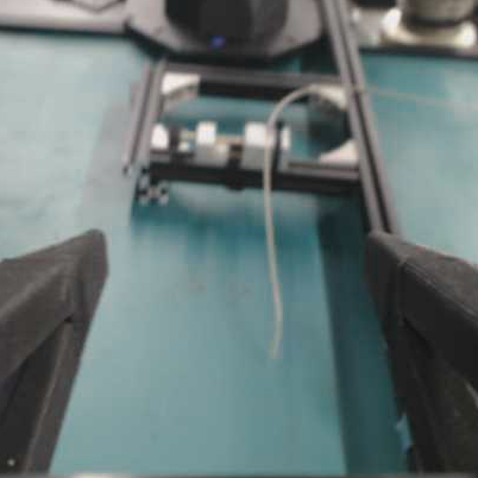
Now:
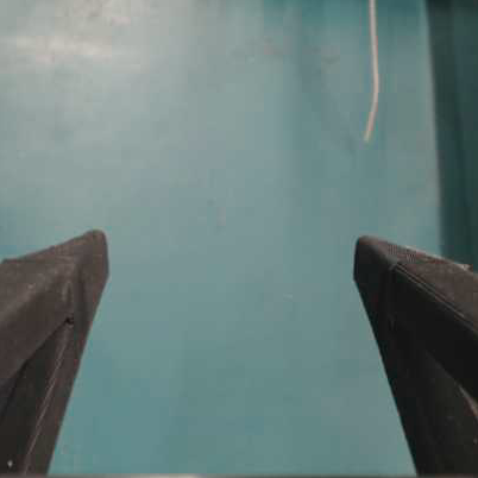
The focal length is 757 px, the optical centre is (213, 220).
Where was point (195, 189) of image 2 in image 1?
[134, 406]
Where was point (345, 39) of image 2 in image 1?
[255, 276]
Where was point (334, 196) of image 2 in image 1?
[250, 405]
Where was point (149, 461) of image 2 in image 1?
out of view
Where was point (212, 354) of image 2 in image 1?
out of view
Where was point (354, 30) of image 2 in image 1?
[262, 268]
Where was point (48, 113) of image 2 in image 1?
hidden
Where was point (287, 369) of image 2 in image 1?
out of view
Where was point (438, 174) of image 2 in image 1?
[335, 382]
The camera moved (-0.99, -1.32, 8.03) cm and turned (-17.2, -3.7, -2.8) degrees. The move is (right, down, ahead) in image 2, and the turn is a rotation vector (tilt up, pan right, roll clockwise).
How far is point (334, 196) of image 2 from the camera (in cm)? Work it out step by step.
In image 1: (250, 405)
Lens distortion: small
With the camera's turn undone = (250, 405) rotated by (17.2, 3.7, 2.8) degrees = (294, 177)
Parallax in x = 294 - 334 = -40 px
Pixels from centre = 294 - 213 = 81 px
Depth = (focal length · move right - pixels from centre · move ahead) / parallax = (757 · (-0.99) - 81 · 8.03) / (-40) = (-749.43 - 650.43) / (-40) = -1399.86 / (-40) = 35.0 cm
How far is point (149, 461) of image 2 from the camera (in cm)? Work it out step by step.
In image 1: out of view, so can't triangulate
Depth by eye ≈ 27.8 cm
